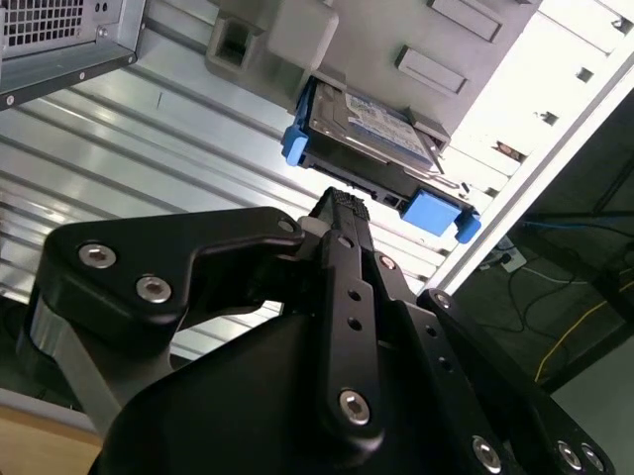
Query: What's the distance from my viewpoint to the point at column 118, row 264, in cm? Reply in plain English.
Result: I'd estimate 7.2 centimetres.
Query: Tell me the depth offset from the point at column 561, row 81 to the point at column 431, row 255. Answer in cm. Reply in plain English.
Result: I'd say 9.9 centimetres.
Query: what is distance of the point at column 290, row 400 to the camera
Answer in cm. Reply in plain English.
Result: Depth: 6.9 centimetres.
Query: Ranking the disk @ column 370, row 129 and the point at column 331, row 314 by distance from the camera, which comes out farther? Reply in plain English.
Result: The disk @ column 370, row 129.
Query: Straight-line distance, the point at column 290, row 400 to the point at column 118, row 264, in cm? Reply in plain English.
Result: Approximately 4.0 centimetres.
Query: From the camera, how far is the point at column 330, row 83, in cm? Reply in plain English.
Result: Estimated at 29.2 centimetres.
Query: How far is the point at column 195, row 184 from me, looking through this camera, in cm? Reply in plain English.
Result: The depth is 38.9 centimetres.
